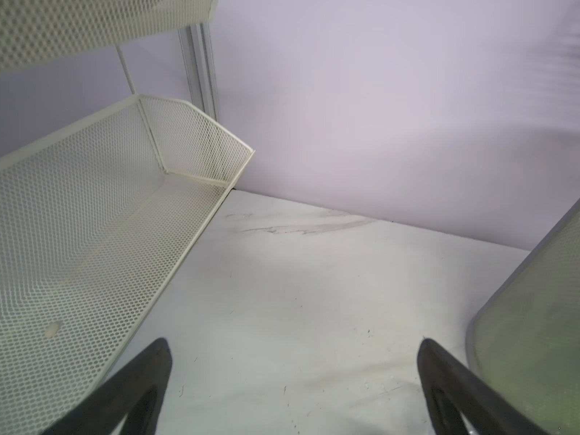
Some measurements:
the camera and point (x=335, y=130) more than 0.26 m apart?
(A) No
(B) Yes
B
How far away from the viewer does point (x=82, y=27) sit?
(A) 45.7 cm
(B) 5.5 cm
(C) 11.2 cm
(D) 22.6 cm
C
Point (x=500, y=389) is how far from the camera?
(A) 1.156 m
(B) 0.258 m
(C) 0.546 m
B
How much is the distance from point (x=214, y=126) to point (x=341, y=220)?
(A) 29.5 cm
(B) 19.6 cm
A
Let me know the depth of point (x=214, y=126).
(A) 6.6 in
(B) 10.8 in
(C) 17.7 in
B
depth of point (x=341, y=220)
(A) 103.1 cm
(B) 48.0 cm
B
